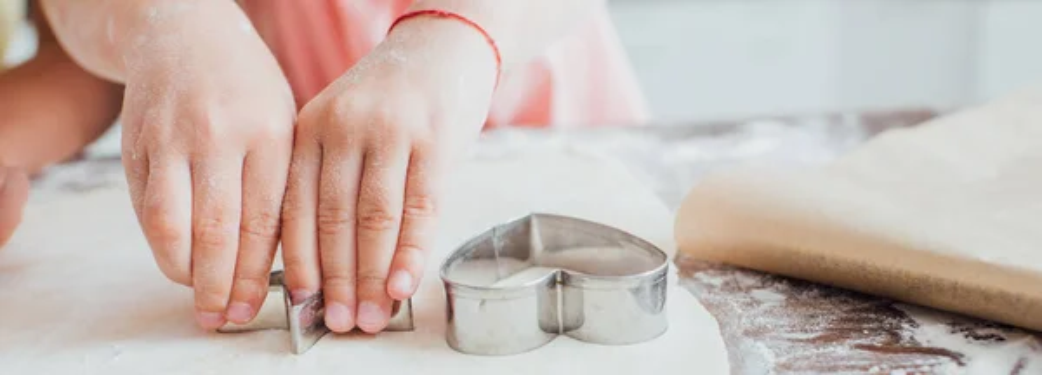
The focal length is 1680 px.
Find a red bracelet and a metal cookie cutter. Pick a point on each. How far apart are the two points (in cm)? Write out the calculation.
Red bracelet: pixel (462, 19), depth ≈ 59.4 cm
Metal cookie cutter: pixel (553, 287), depth ≈ 53.3 cm
Gap in the image plane ≈ 9.6 cm
Depth gap = 59.4 - 53.3 = 6.1 cm
Straight-line distance = √(gap in the image plane² + depth gap²) = √(9.6² + 6.1²) = 11.4 cm
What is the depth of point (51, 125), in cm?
78.5
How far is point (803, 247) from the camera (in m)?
0.58
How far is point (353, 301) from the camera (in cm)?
54.6
